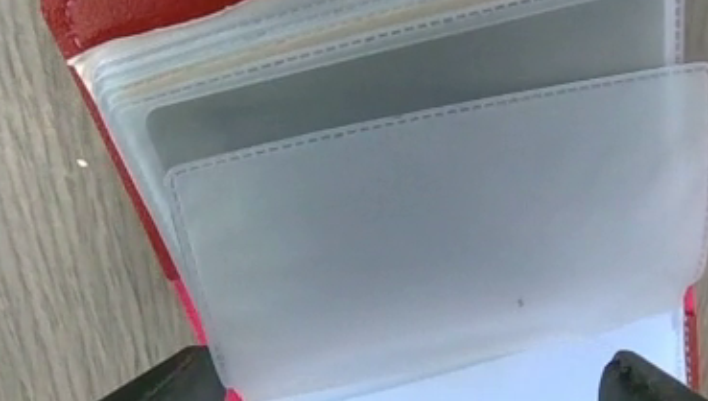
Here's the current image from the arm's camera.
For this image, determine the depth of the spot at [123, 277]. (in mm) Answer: 165 millimetres
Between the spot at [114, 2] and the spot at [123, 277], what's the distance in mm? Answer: 54 millimetres
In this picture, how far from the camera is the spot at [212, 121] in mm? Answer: 135 millimetres
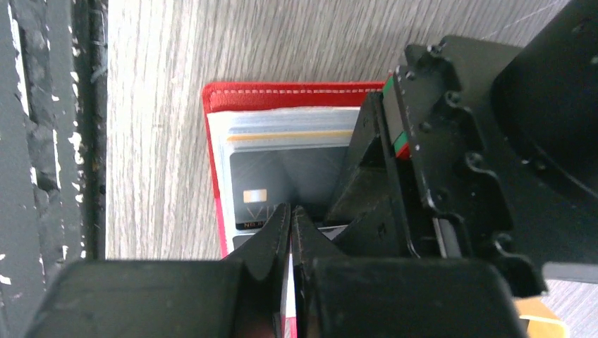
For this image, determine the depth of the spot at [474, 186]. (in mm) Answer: 74 millimetres
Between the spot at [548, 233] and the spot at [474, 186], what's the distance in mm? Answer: 17 millimetres
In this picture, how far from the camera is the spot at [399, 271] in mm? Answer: 34 millimetres
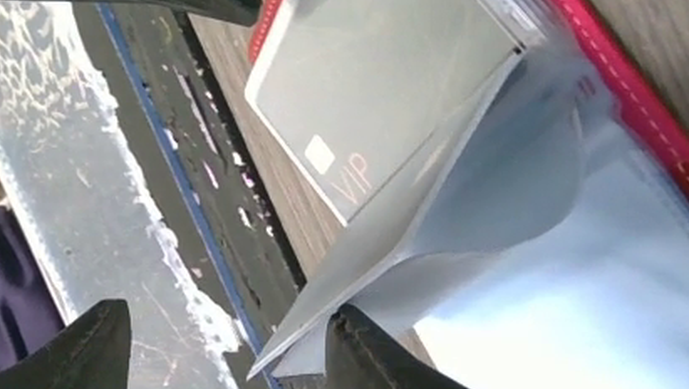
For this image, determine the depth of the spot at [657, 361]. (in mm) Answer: 147 millimetres
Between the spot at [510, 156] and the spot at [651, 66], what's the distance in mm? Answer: 28 millimetres
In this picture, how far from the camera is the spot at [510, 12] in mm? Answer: 142 millimetres
